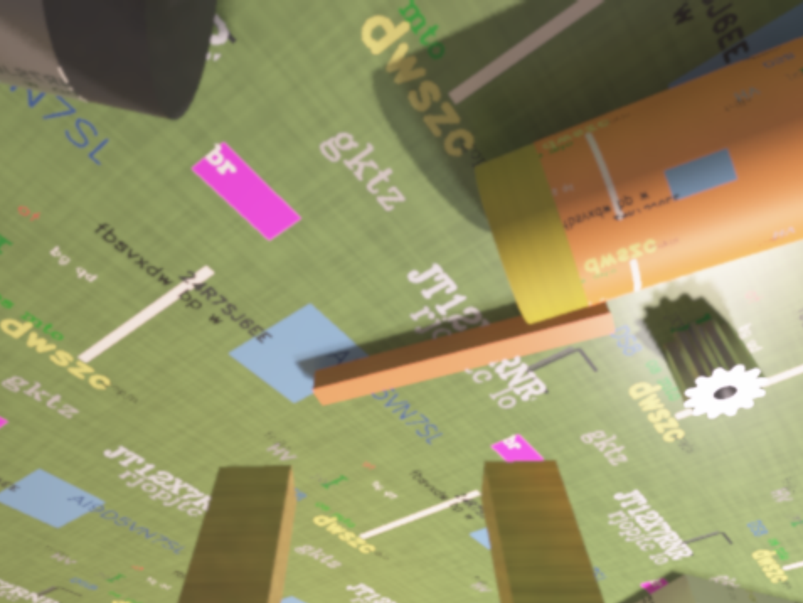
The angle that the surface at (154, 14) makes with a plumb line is 1°.
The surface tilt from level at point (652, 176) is 45°.
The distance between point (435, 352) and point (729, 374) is 9.2 cm.
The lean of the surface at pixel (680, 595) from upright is 0°.
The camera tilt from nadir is 41°.
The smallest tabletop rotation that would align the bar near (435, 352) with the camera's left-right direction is 20°.
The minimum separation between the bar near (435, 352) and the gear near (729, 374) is 2.6 cm.
